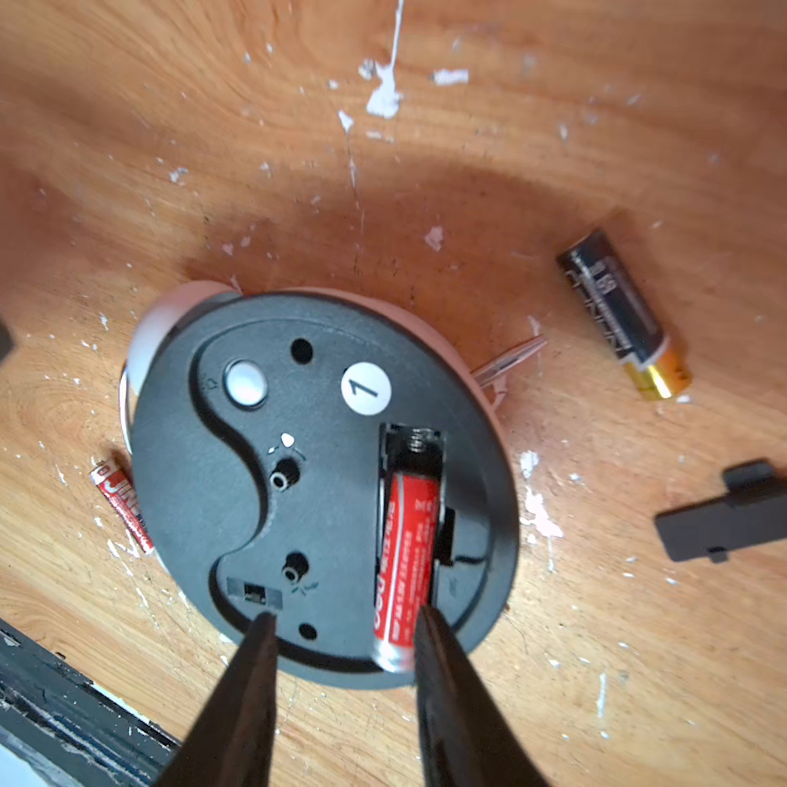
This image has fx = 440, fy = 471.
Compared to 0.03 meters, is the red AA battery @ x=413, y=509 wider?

No

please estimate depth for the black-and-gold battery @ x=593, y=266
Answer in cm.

About 12.2 centimeters

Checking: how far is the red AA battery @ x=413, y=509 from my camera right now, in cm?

About 11.4 centimeters

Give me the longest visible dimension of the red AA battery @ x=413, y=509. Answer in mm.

About 50 millimeters

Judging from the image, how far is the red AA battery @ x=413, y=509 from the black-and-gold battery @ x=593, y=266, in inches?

About 3.1 inches

